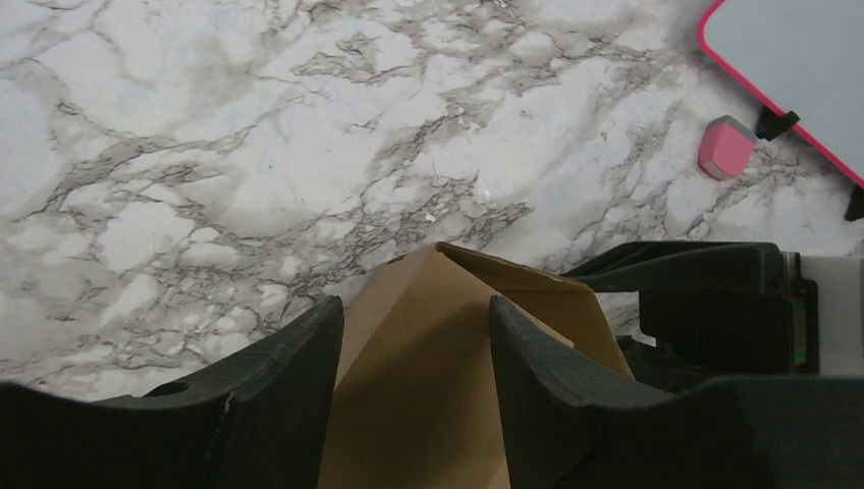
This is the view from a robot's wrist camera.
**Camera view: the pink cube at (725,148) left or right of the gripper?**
I'm going with right.

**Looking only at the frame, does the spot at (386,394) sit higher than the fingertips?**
No.

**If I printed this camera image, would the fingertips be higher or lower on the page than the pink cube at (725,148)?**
The fingertips are lower in the camera image.

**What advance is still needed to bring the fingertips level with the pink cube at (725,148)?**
Still 259 mm.

